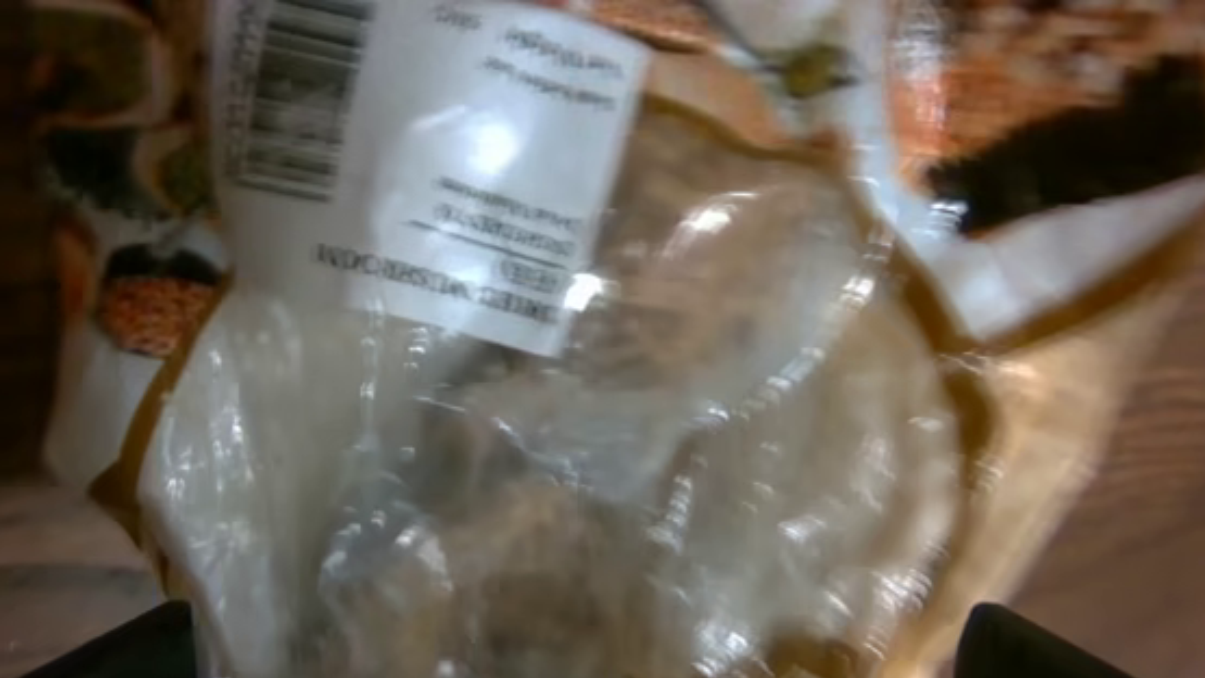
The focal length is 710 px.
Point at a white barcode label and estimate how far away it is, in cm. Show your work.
Position in the image: (296, 129)
Opposite edges: (255, 82), (346, 101)
Apparent size = √((346 − 255)² + (101 − 82)²) = 93 px
True size ≈ 1.2 cm
Distance = focal length × true size ÷ apparent size = 710 × 1.2 ÷ 93 = 9.2 cm
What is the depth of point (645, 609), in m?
0.150
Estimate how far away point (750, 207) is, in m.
0.138
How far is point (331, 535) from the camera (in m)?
0.124
